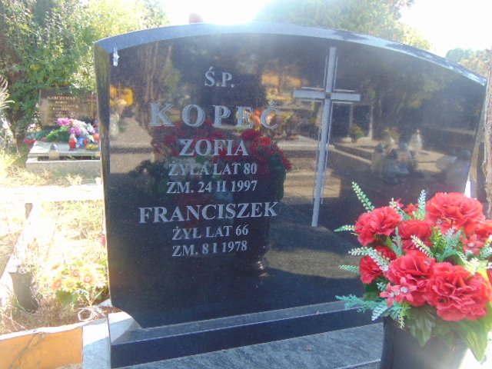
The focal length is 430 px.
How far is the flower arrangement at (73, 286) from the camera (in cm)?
147.0
